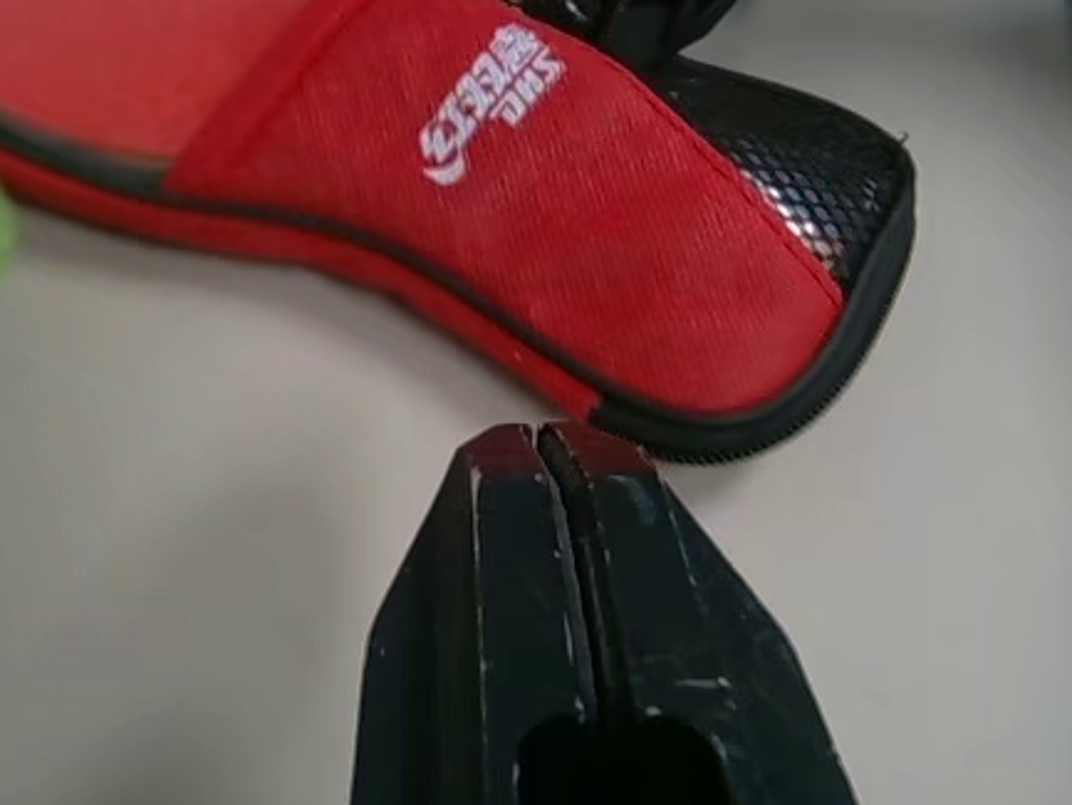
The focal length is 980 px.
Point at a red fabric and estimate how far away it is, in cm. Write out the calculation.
Pixel: (580, 206)
Endpoints: (261, 62), (836, 317)
Span in pixels = √((836 - 261)² + (317 - 62)²) = 629 px
Physical span ≈ 11.8 cm
Distance = focal length · physical span / span in pixels = 980 · 11.8 / 629 = 18.4 cm
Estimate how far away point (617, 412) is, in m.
0.172
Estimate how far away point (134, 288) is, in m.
0.188
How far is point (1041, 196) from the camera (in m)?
0.252
